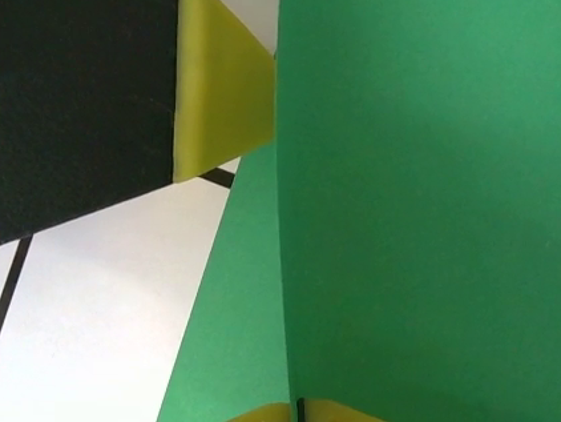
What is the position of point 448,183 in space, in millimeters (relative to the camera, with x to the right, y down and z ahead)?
(38, -6, 117)

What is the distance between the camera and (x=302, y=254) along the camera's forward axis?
127mm

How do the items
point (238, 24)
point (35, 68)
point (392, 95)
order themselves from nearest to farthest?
point (35, 68)
point (238, 24)
point (392, 95)

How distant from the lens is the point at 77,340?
14.3 centimetres

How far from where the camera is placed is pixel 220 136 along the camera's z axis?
99 mm

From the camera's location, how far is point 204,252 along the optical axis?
0.437ft

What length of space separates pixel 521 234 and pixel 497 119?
0.084 ft

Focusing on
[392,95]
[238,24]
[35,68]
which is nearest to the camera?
[35,68]

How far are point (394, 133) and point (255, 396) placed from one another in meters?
0.071

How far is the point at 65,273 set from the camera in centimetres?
14.6

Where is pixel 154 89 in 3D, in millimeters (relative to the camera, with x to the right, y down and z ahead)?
(-21, -20, 89)

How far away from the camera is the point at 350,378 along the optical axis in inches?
4.77

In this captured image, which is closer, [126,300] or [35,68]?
[35,68]

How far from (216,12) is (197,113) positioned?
1.8 cm

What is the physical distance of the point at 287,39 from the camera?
0.128 m

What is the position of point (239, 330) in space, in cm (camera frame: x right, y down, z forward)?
(-1.0, 3.0, 12.9)

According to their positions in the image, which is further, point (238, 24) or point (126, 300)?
point (126, 300)

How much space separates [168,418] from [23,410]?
0.047 metres

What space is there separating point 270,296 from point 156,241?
0.034m

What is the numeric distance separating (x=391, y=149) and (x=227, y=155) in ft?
0.137

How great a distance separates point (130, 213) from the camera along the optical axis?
0.141 metres

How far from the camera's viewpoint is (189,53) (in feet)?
0.299
